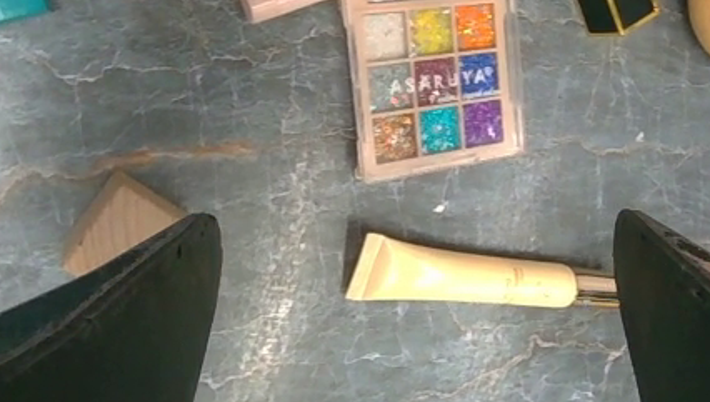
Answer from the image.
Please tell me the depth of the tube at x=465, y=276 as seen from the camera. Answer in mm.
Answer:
285
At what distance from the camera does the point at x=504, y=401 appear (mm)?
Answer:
322
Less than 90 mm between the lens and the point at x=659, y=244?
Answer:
no
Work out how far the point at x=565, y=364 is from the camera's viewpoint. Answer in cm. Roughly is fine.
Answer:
33
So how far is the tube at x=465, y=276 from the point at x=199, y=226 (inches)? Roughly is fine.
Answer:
7
